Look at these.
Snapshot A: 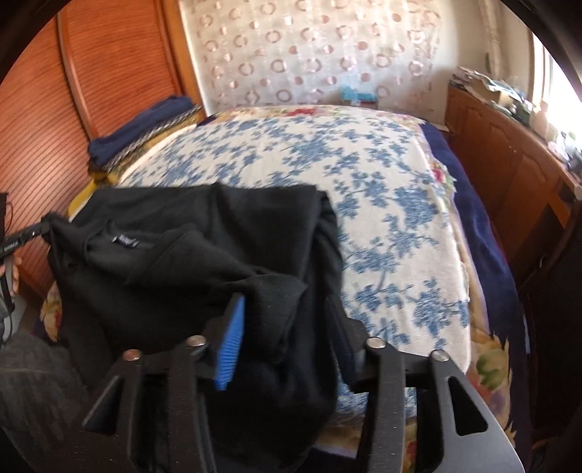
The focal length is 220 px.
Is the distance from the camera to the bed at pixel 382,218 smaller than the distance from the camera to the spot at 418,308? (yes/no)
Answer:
no
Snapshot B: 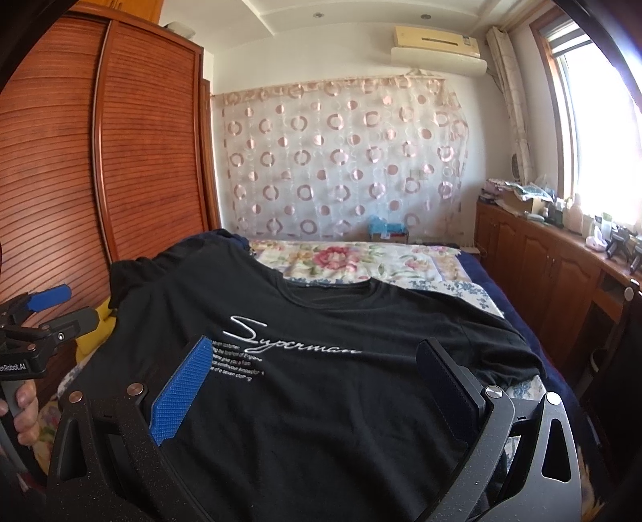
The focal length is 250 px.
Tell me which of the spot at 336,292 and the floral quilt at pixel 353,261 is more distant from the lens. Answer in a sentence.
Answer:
When the spot at 336,292 and the floral quilt at pixel 353,261 are compared by camera distance, the farther is the floral quilt at pixel 353,261.
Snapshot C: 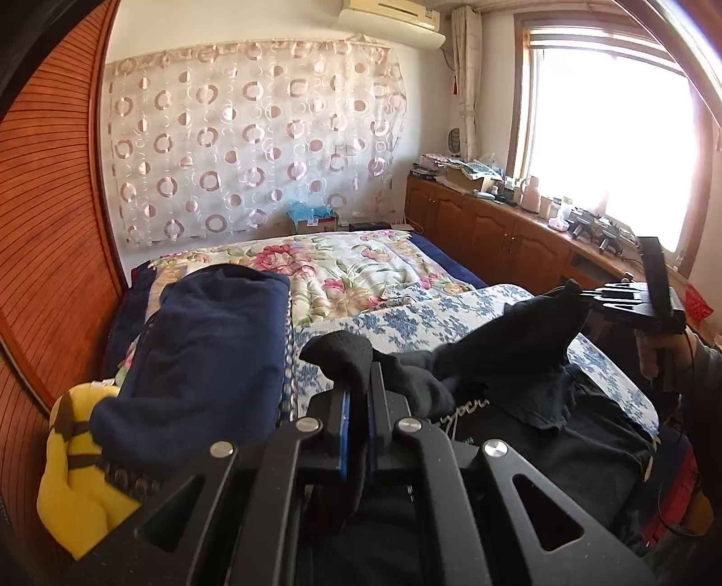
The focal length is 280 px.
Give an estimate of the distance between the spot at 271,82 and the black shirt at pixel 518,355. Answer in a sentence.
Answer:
The distance from the spot at 271,82 to the black shirt at pixel 518,355 is 2041 millimeters.
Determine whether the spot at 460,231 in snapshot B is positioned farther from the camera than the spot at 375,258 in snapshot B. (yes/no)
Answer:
yes
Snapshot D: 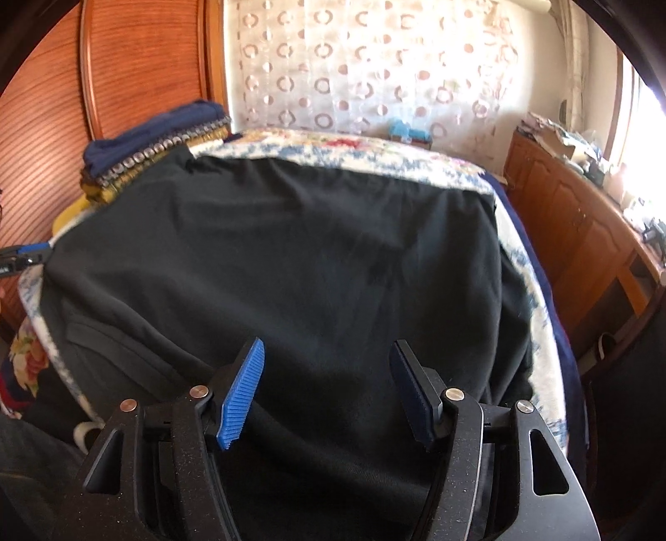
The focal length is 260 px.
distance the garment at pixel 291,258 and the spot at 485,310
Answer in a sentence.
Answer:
The 3D distance between the garment at pixel 291,258 and the spot at 485,310 comes to 145 millimeters.
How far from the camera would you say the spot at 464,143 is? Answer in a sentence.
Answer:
Measured from the camera, the spot at 464,143 is 1617 millimeters away.
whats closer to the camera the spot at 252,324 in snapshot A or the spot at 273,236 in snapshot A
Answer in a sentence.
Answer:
Looking at the spot at 252,324 in snapshot A and the spot at 273,236 in snapshot A, what sits nearer the lens is the spot at 252,324 in snapshot A.
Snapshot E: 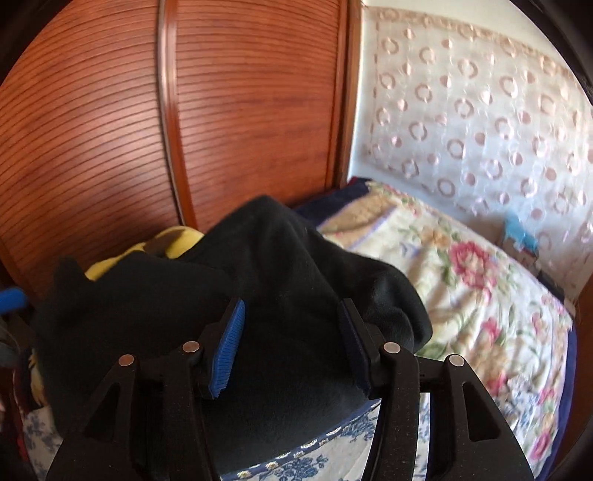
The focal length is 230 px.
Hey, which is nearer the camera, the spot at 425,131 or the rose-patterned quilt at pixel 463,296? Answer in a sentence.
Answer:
Of the spot at 425,131 and the rose-patterned quilt at pixel 463,296, the lower depth value goes to the rose-patterned quilt at pixel 463,296.
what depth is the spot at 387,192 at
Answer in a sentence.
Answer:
The estimated depth of the spot at 387,192 from the camera is 969 millimeters.
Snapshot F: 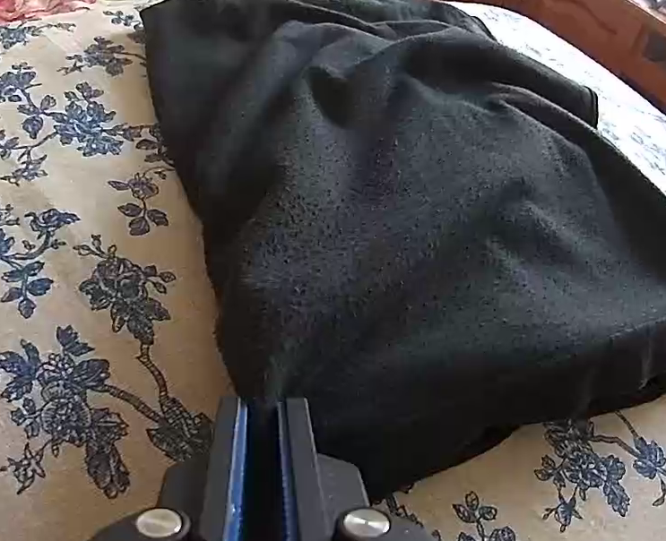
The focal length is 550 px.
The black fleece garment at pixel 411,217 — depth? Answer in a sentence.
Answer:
The camera's distance to the black fleece garment at pixel 411,217 comes out to 176 millimeters.
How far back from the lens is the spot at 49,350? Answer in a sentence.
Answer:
The range from the camera to the spot at 49,350 is 149 millimeters.
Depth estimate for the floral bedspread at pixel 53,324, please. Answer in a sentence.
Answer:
The floral bedspread at pixel 53,324 appears at a camera distance of 156 millimeters.
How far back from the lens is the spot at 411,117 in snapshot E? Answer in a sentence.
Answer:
The camera's distance to the spot at 411,117 in snapshot E comes out to 1333 millimeters.
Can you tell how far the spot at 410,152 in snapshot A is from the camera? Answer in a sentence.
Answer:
The range from the camera to the spot at 410,152 in snapshot A is 280 millimeters.
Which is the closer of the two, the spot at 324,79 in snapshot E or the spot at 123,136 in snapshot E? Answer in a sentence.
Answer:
Depth-wise, of the spot at 324,79 in snapshot E and the spot at 123,136 in snapshot E, the nearer is the spot at 123,136 in snapshot E.
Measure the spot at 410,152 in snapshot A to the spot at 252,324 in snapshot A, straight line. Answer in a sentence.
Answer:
distance from the spot at 410,152 in snapshot A to the spot at 252,324 in snapshot A is roughly 321 millimeters
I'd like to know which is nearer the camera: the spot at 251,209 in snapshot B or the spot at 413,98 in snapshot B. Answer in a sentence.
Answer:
When the spot at 251,209 in snapshot B and the spot at 413,98 in snapshot B are compared by distance to the camera, the closer is the spot at 413,98 in snapshot B.
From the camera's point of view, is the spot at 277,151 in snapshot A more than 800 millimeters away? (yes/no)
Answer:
no
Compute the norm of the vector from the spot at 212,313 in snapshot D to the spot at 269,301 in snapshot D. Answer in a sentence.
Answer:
Going straight from the spot at 212,313 in snapshot D to the spot at 269,301 in snapshot D covers 41 millimeters.
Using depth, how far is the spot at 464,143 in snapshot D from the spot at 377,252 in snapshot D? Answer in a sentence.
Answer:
The Euclidean distance from the spot at 464,143 in snapshot D to the spot at 377,252 in snapshot D measures 2054 millimeters.
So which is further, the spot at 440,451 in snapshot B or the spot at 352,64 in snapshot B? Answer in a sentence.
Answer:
Of the spot at 440,451 in snapshot B and the spot at 352,64 in snapshot B, the one sitting further away is the spot at 352,64 in snapshot B.
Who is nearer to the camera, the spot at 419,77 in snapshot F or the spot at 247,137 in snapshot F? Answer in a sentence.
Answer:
Between the spot at 247,137 in snapshot F and the spot at 419,77 in snapshot F, the nearer to the camera turns out to be the spot at 247,137 in snapshot F.
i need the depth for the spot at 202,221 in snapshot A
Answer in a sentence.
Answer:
Measured from the camera, the spot at 202,221 in snapshot A is 206 millimeters away.
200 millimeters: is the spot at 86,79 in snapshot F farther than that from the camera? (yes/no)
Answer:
yes
